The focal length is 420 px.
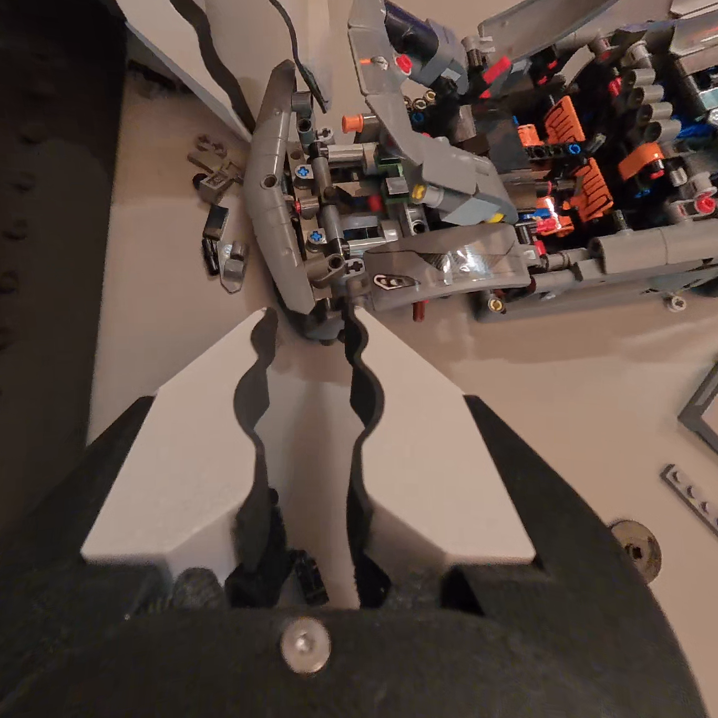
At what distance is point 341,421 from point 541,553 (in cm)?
11.4

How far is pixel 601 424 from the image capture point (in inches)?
7.97

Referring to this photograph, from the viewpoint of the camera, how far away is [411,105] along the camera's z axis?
0.634 feet

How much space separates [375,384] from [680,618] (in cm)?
17.9

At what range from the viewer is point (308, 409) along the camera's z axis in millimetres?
175

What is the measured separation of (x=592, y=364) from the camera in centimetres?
21.0

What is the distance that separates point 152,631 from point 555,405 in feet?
0.616

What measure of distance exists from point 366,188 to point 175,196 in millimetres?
87

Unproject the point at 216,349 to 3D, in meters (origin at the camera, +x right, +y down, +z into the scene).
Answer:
(-0.037, -0.002, 0.105)

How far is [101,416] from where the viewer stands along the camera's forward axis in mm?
155

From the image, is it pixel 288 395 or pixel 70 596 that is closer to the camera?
pixel 70 596

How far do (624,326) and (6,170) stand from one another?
278 millimetres

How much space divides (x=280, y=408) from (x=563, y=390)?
0.127 m

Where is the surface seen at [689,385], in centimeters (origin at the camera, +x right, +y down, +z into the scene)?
(15.2, 1.2, 21.8)

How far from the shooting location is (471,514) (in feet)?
0.237

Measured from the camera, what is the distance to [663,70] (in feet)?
0.585

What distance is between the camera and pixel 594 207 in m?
0.182

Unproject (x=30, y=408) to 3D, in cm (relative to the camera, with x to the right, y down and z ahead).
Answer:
(-11.4, 1.7, 13.4)

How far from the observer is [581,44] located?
190mm
